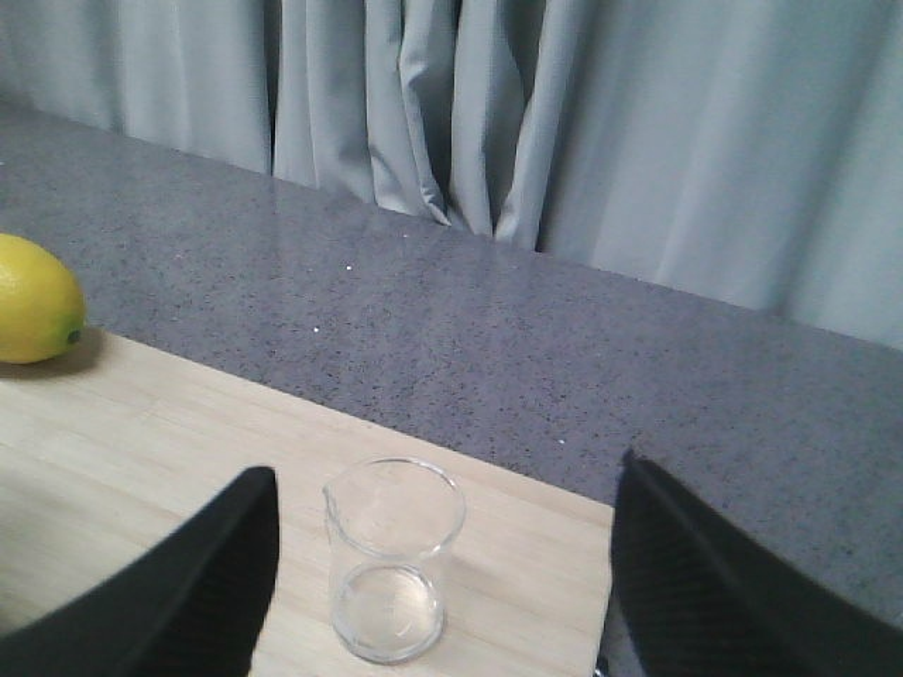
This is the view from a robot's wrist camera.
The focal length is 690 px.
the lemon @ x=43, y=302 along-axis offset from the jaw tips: 240 millimetres
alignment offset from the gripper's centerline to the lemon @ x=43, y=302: left: 207 millimetres; down: 43 millimetres
